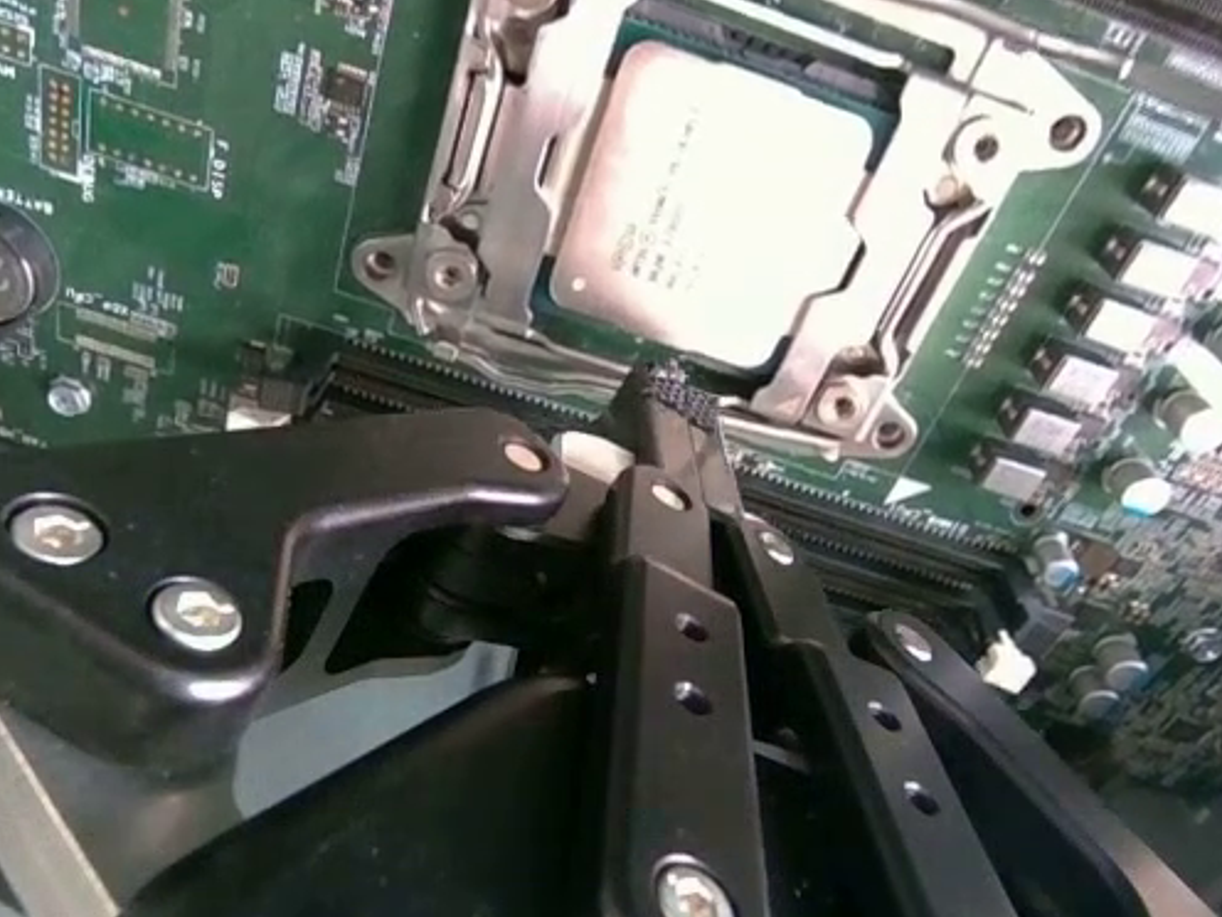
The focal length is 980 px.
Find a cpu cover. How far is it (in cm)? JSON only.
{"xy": [715, 176], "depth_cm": 14.4}
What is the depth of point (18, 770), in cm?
6.7
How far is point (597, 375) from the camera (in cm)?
17.1
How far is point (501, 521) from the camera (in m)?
0.106
